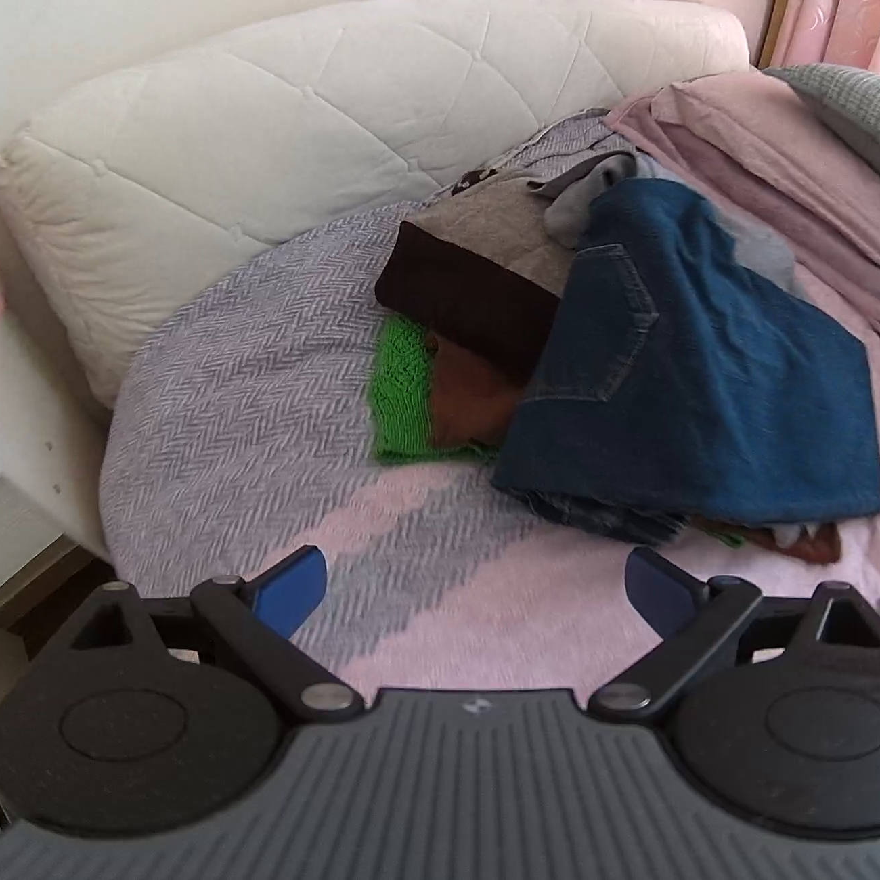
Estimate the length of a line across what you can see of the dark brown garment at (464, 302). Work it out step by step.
Actual size ≈ 7.7 cm
Edge pixels: (445, 338), (488, 258)
Apparent size = √((488 - 445)² + (338 - 258)²) = 91 px
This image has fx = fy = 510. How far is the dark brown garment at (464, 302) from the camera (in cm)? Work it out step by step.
Distance = focal length · actual size / apparent size = 510 · 7.7 / 91 = 43.2 cm
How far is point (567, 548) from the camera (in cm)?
36.1
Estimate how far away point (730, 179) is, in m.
0.611
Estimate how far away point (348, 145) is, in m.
0.486
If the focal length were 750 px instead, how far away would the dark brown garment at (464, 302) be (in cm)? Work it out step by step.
Distance = focal length · actual size / apparent size = 750 · 7.7 / 91 = 63.5 cm
